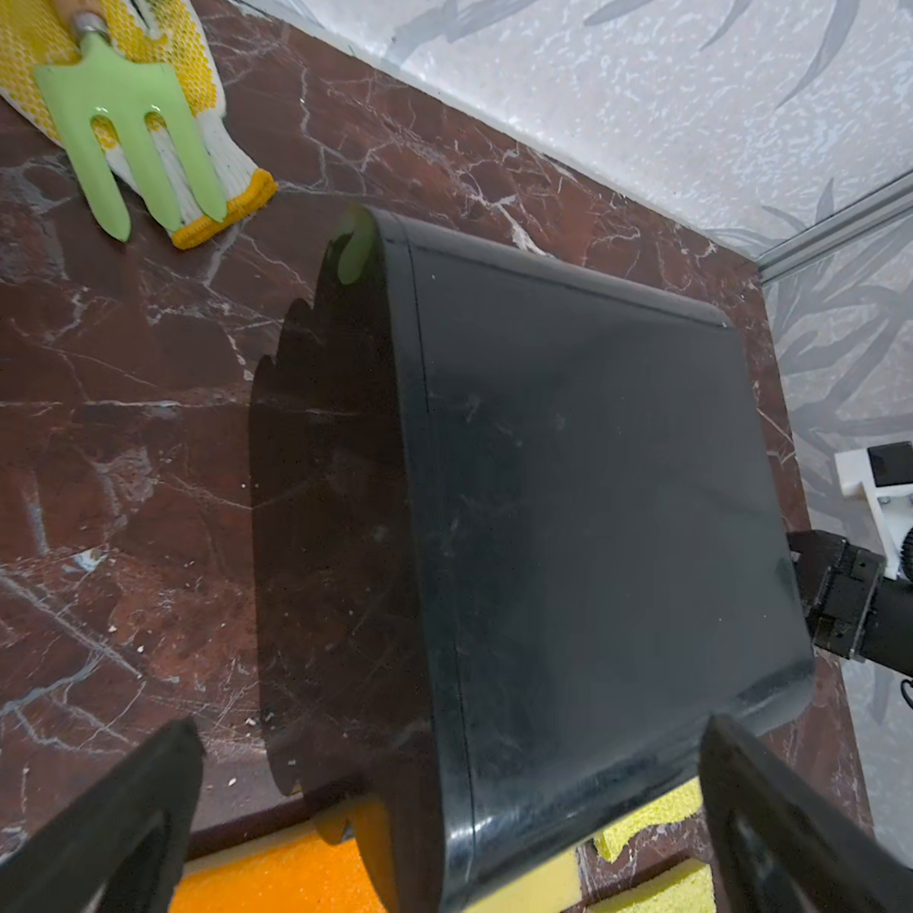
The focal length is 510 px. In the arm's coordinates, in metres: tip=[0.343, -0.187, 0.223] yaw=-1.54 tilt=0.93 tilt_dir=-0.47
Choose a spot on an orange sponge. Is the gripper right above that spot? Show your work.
Orange sponge: at (273, 878)
Going straight down, the gripper lands at: (225, 672)
Error right in the picture ≈ 0.027 m
Error up in the picture ≈ -0.084 m
Picture right, in the arm's axes = (cos(yaw), sin(yaw)) = (cos(-1.54), sin(-1.54)) = (0.031, -1.000)
Picture up, in the arm's axes = (-sin(yaw), cos(yaw)) = (1.000, 0.031)
Move = error right · picture right + error up · picture up = 0.027 · (0.031, -1.000) + (-0.084) · (1.000, 0.031) = (-0.083, -0.030) m
Target = tip + move = (0.343, -0.187) + (-0.083, -0.030) = (0.260, -0.217) m
Length of the move = √((-0.083)² + (-0.030)²) = 0.088 m
Lined up (within 0.02 m)? 0.088 ≥ 0.02, so no
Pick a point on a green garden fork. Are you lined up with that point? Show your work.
Green garden fork: at (132, 135)
Going straight down, the gripper lands at: (225, 672)
Error right in the picture ≈ -0.085 m
Error up in the picture ≈ 0.265 m
Picture right, in the arm's axes = (cos(yaw), sin(yaw)) = (cos(-1.54), sin(-1.54)) = (0.031, -1.000)
Picture up, in the arm's axes = (-sin(yaw), cos(yaw)) = (1.000, 0.031)
Move = error right · picture right + error up · picture up = -0.085 · (0.031, -1.000) + 0.265 · (1.000, 0.031) = (0.262, 0.093) m
Target = tip + move = (0.343, -0.187) + (0.262, 0.093) = (0.605, -0.094) m
Length of the move = √(0.262² + 0.093²) = 0.278 m
Lined up (within 0.02 m)? 0.278 ≥ 0.02, so no
